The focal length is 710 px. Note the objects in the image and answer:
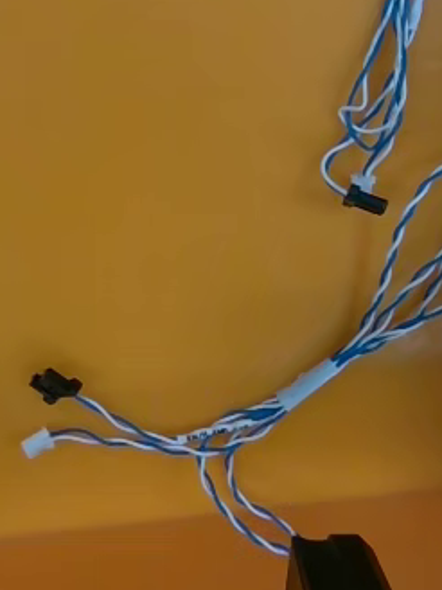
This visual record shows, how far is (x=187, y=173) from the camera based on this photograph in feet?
0.606

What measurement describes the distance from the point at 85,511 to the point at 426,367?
111mm

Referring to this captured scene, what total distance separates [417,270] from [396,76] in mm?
55

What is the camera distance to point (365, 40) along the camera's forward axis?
17.8cm

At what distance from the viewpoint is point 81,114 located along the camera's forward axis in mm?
174

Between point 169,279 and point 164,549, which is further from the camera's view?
point 164,549

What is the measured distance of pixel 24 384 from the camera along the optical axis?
0.202 metres

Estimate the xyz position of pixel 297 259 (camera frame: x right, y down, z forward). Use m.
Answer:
(0.021, -0.010, 0.199)

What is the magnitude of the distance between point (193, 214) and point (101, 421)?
0.223ft

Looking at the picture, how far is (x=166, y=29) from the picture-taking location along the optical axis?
0.169m

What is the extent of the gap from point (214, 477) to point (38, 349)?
0.068 m

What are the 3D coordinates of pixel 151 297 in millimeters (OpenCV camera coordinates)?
(-19, 1, 198)

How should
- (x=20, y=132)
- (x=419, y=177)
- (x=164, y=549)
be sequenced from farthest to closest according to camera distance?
1. (x=164, y=549)
2. (x=419, y=177)
3. (x=20, y=132)

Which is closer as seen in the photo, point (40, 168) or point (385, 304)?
point (40, 168)

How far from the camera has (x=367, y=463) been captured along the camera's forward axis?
0.758ft

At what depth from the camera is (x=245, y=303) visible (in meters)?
0.202

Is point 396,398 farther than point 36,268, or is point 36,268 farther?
point 396,398

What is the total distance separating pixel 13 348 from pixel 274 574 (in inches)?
3.88

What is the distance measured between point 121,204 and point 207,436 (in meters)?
0.075

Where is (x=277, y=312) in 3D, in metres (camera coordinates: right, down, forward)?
(0.015, 0.004, 0.205)

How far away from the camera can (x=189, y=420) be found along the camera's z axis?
8.49 inches

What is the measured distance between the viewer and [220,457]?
222mm

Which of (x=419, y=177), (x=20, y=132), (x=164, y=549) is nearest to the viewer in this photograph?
(x=20, y=132)
